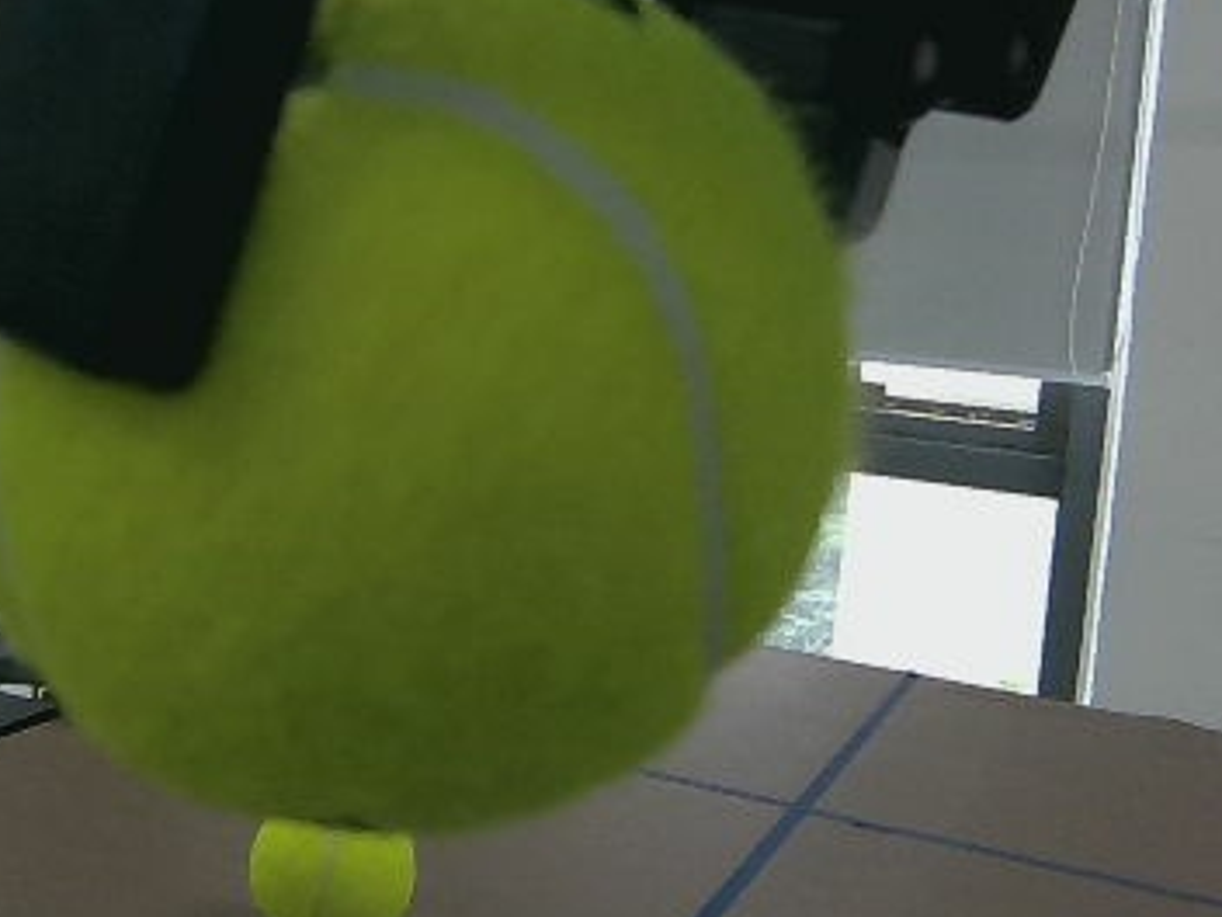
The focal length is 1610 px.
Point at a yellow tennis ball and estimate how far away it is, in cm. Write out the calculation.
Location: (331, 890)
Opposite edges: (251, 882), (409, 901)
Size in the image = √((409 - 251)² + (901 - 882)²) = 159 px
Real size ≈ 6.4 cm
Distance = focal length × real size / size in the image = 1610 × 6.4 / 159 = 64.8 cm
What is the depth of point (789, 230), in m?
0.11
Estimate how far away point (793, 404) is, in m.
0.11
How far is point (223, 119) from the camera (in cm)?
9.5
